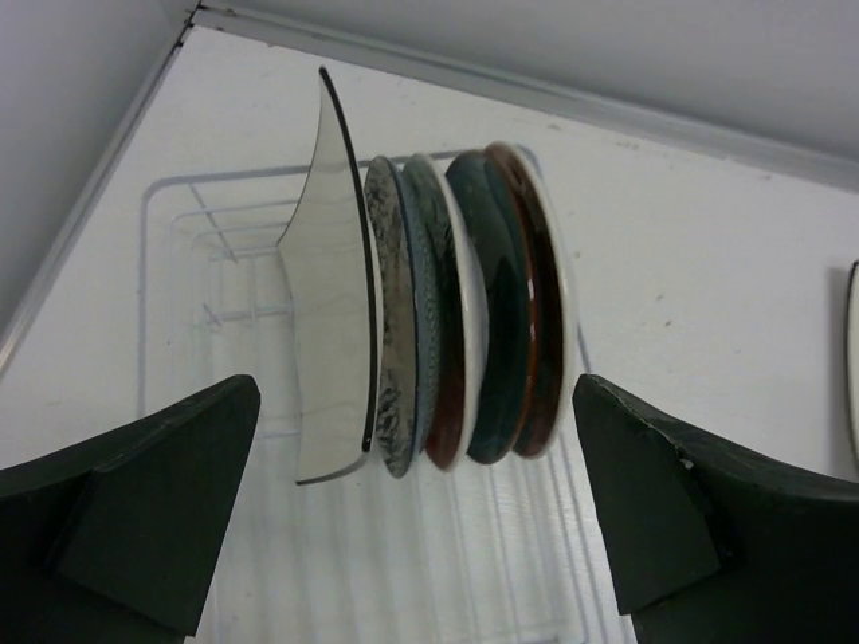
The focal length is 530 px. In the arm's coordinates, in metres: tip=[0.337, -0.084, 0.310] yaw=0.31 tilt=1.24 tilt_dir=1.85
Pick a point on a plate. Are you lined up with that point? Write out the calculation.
Plate: at (463, 318)
Spot straight below the gripper: (404, 456)
Gap right in the picture ≈ 0.027 m
Gap up in the picture ≈ 0.059 m
Picture right, in the arm's axes = (cos(yaw), sin(yaw)) = (cos(0.31), sin(0.31)) = (0.952, 0.305)
Picture up, in the arm's axes = (-sin(yaw), cos(yaw)) = (-0.305, 0.952)
Move = gap right · picture right + gap up · picture up = 0.027 · (0.952, 0.305) + 0.059 · (-0.305, 0.952) = (0.008, 0.064) m
New position = tip + move = (0.337, -0.084) + (0.008, 0.064) = (0.345, -0.020) m
Distance to move = √(0.008² + 0.064²) = 0.064 m
Lined up (within 0.02 m)? 0.064 ≥ 0.02, so no
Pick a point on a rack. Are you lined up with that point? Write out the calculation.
Rack: at (473, 553)
Spot straight below the gripper: (404, 456)
Gap right in the picture ≈ 0.058 m
Gap up in the picture ≈ -0.059 m
Picture right, in the arm's axes = (cos(yaw), sin(yaw)) = (cos(0.31), sin(0.31)) = (0.952, 0.305)
Picture up, in the arm's axes = (-sin(yaw), cos(yaw)) = (-0.305, 0.952)
Move = gap right · picture right + gap up · picture up = 0.058 · (0.952, 0.305) + (-0.059) · (-0.305, 0.952) = (0.073, -0.038) m
New position = tip + move = (0.337, -0.084) + (0.073, -0.038) = (0.410, -0.122) m
Distance to move = √(0.073² + (-0.038)²) = 0.082 m
Lined up (within 0.02 m)? 0.082 ≥ 0.02, so no
